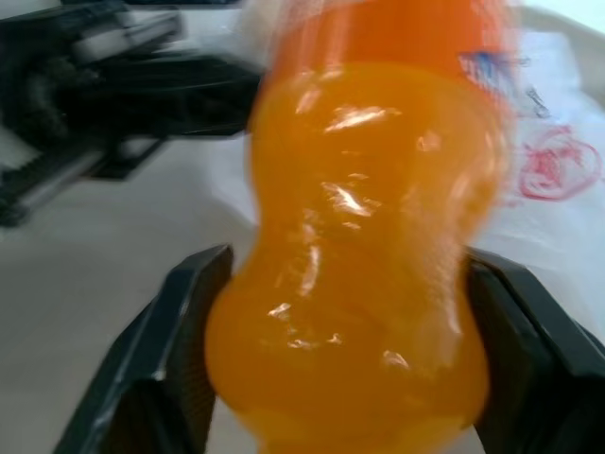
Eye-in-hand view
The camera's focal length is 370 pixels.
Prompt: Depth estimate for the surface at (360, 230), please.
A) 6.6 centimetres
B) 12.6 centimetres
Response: A

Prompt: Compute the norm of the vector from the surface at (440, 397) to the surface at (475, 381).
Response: 0.8 centimetres

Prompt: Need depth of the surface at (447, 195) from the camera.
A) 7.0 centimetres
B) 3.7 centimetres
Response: A

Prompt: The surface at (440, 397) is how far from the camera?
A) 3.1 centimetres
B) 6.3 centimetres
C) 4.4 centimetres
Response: B

